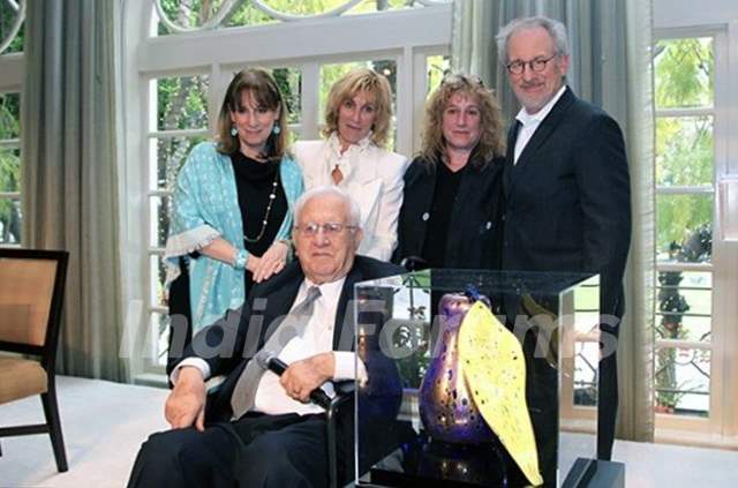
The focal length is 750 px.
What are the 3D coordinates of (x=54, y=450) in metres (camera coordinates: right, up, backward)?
(-1.18, -0.77, -2.82)

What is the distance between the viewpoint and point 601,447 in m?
1.95

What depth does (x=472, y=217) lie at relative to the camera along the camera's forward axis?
7.64 feet

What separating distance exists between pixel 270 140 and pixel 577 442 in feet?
5.02

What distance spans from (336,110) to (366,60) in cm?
136

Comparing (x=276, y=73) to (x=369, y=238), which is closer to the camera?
(x=369, y=238)

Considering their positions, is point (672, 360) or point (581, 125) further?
point (672, 360)

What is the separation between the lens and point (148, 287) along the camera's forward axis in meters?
4.36

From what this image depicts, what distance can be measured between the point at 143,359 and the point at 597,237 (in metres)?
3.16

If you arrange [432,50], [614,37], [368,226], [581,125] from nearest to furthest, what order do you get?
[581,125] < [368,226] < [614,37] < [432,50]

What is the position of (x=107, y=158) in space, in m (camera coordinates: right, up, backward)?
(-1.42, 0.46, -4.11)

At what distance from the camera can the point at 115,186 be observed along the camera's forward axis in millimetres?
4113

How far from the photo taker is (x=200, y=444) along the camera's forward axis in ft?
5.74

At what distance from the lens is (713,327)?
10.4 ft

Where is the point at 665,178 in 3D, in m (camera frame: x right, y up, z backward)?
(1.29, 0.29, -3.29)

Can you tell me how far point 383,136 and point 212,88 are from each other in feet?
5.96

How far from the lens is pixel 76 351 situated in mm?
4227

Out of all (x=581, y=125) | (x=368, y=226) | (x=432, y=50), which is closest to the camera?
(x=581, y=125)

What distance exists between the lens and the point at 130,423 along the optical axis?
3.43m

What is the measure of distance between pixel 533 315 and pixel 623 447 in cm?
194

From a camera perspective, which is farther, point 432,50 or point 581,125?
point 432,50

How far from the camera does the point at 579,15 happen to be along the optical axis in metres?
3.09

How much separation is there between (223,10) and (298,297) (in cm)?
255
